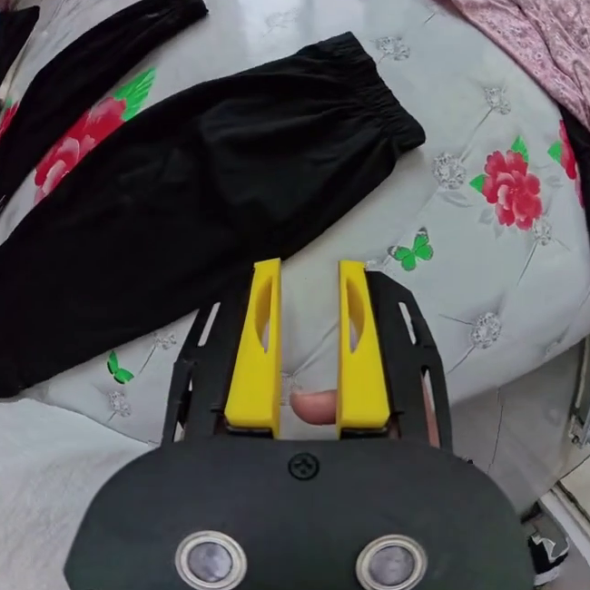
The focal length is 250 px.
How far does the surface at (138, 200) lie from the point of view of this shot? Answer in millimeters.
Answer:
186
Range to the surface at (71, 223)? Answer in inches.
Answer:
7.6
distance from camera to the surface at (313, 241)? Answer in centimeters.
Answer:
18.9
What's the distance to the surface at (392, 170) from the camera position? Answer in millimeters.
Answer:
174
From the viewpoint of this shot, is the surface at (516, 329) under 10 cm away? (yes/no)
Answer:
No.
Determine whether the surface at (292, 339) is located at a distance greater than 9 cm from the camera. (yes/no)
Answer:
Yes.
